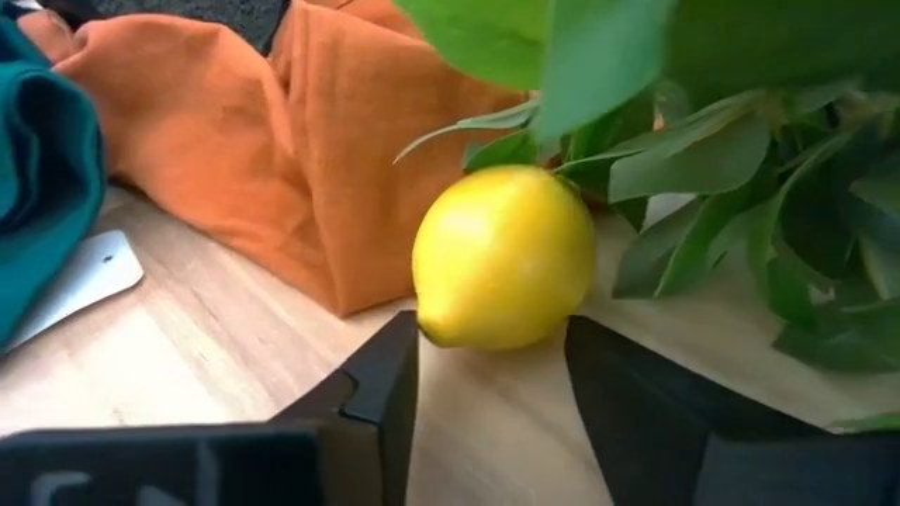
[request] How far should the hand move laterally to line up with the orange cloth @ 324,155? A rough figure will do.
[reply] left: 43 millimeters
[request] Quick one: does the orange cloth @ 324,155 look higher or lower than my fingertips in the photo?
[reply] higher
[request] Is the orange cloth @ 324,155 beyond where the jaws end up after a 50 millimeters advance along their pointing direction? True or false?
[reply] false
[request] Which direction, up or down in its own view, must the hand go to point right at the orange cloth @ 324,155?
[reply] up
